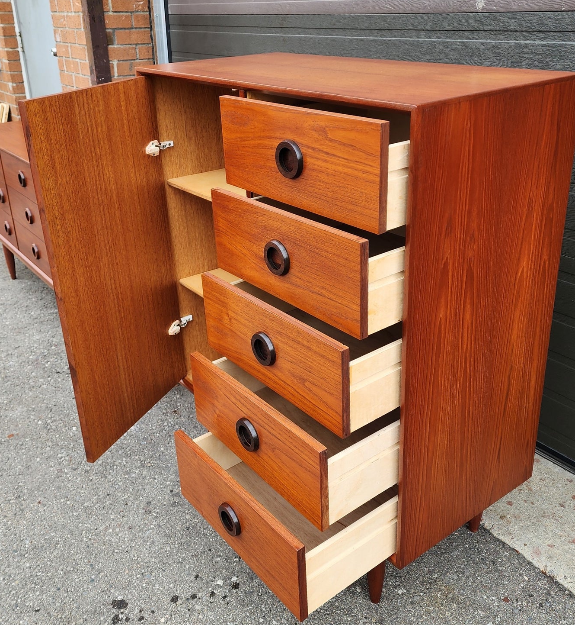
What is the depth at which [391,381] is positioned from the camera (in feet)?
4.01

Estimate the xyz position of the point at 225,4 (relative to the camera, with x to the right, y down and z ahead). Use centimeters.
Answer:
(-25, -124, 254)

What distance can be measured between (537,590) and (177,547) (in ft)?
3.02

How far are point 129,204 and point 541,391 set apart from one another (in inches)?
48.4

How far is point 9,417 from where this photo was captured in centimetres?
225

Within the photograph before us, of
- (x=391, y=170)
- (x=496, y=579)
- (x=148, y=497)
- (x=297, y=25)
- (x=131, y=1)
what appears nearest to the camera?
(x=391, y=170)

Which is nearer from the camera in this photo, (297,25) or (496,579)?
(496,579)

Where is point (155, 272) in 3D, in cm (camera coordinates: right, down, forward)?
(-41, -13, 196)

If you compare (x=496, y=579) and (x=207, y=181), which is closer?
(x=496, y=579)

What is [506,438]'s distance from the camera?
4.94 ft

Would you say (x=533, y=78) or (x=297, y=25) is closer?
(x=533, y=78)

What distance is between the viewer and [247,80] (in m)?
1.35

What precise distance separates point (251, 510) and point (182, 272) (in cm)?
95

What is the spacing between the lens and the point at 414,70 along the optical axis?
1.42m

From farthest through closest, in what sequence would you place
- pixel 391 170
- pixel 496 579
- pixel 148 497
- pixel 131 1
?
pixel 131 1, pixel 148 497, pixel 496 579, pixel 391 170

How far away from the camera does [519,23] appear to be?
62.2 inches

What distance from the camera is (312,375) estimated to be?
123cm

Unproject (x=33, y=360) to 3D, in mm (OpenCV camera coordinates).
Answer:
(-1073, 204, 2620)

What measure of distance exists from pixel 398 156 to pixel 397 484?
0.72 metres

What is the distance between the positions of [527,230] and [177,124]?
109cm

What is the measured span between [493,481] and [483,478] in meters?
0.05

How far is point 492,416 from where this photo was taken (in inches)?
56.4

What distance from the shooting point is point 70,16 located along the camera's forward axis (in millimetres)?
2964
